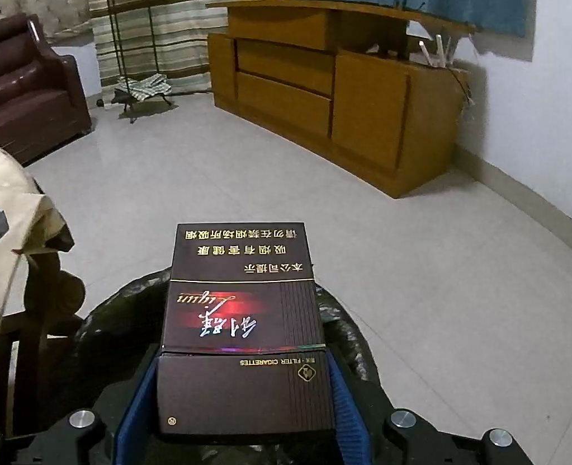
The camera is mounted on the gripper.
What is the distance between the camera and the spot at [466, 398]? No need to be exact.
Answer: 65 cm
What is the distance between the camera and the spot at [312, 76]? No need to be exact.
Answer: 131 cm
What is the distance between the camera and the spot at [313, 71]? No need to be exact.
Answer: 129 cm
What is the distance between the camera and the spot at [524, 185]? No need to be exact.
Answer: 125 cm
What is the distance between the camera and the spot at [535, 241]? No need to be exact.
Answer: 112 cm
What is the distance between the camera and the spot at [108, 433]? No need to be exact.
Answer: 6 cm
